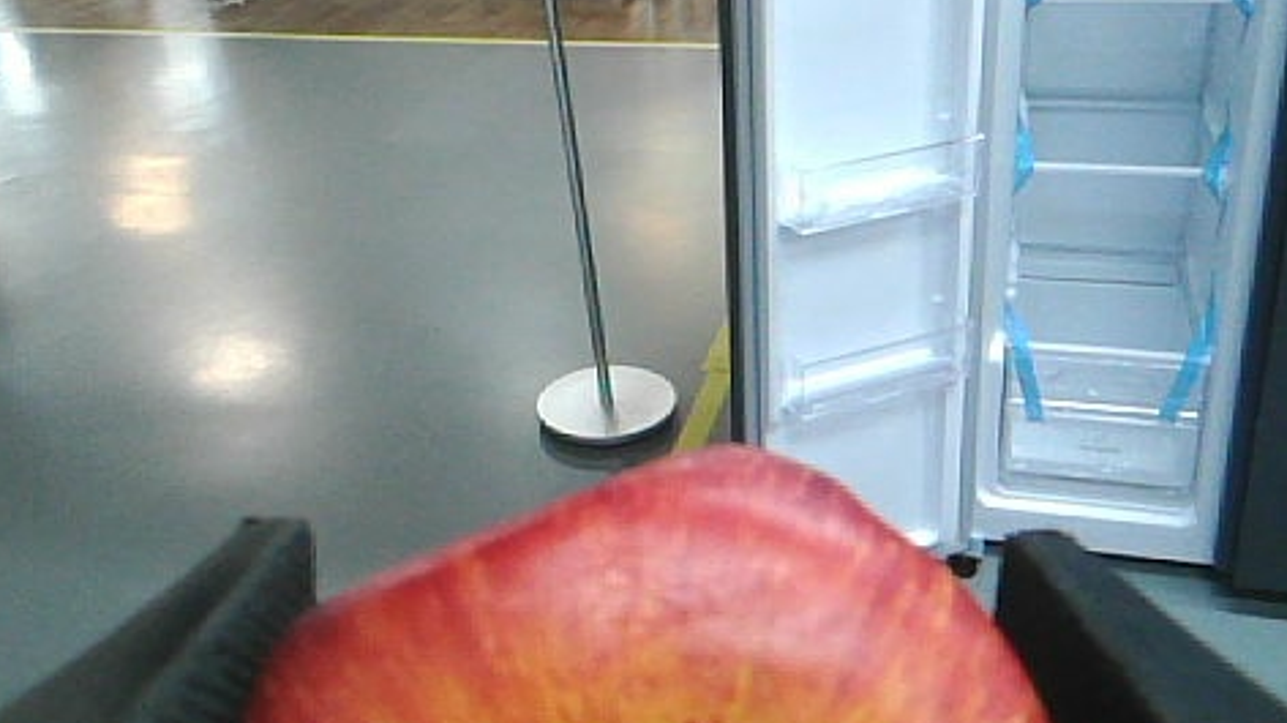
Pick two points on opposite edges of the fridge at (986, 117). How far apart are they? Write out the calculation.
Physical span ≈ 73.3 cm
Edge pixels: (729, 117), (1277, 117)
Span in pixels = 1277 - 729 = 548 px
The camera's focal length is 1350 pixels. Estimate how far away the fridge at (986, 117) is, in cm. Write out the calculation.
Depth = focal length × physical span / span in pixels = 1350 × 73.3 / 548 = 180.6 cm
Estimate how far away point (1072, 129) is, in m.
2.294
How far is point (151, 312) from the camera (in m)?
3.170
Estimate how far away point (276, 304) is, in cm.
317.9
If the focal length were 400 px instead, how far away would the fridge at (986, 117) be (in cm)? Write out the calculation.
Depth = focal length × physical span / span in pixels = 400 × 73.3 / 548 = 53.5 cm
